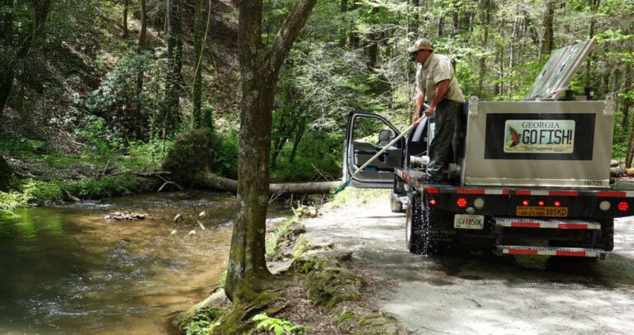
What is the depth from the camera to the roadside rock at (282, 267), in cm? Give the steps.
Opposite edges: (267, 265), (293, 261)
True span across the line of sight ≈ 32.6 cm
Apparent span = sqrt((293 - 267)^2 + (265 - 261)^2) = 26 px
Focal length ≈ 470 px
Depth = focal length * true span / apparent span = 470 * 32.6 / 26 = 589.3 cm
